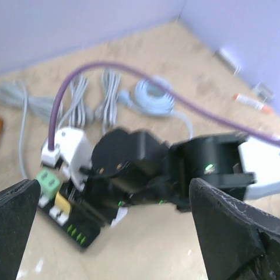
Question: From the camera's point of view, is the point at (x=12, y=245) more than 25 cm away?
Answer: nope

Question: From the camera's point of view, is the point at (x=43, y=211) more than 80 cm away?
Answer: nope

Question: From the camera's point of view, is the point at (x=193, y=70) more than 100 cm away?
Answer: nope

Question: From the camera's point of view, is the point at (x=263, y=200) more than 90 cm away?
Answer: nope

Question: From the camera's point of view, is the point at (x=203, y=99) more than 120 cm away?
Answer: nope

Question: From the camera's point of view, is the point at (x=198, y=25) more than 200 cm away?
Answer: nope

